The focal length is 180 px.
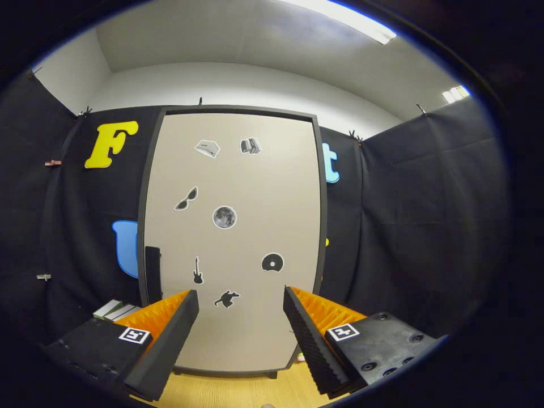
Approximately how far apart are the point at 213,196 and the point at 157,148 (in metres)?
0.176

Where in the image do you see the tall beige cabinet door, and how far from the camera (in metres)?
(236, 238), 0.306 metres

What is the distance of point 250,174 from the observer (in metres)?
0.334

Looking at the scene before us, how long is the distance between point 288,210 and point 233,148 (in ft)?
0.568

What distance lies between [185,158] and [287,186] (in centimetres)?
20.6

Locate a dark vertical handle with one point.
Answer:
(153, 275)

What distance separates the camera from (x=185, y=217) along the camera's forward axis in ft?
0.963

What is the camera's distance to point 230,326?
26.8 centimetres

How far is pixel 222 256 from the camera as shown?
0.295m

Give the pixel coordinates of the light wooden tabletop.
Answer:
(241, 391)

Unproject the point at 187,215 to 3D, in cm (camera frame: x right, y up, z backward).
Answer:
(-14.7, -2.3, -29.5)

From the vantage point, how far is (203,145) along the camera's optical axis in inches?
12.87

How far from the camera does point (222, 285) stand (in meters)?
0.284

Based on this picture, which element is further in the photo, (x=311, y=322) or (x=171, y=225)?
(x=171, y=225)

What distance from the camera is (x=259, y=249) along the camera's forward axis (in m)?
0.311

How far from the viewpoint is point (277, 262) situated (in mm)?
313

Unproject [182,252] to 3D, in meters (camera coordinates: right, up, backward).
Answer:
(-0.154, -0.098, -0.280)

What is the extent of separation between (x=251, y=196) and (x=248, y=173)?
0.052 m

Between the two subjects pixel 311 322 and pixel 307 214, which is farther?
pixel 307 214

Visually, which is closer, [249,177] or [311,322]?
[311,322]
